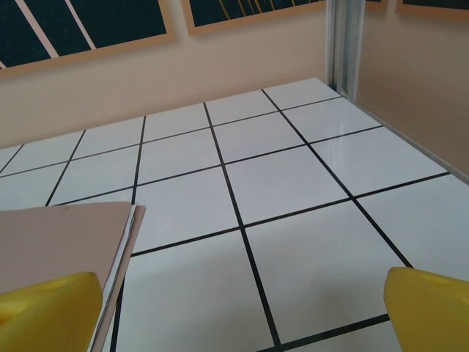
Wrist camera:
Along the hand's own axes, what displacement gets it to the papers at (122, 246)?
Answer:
9.8 cm to the left, 8.9 cm down and 12.7 cm forward
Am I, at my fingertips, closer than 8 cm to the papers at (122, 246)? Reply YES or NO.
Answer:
NO
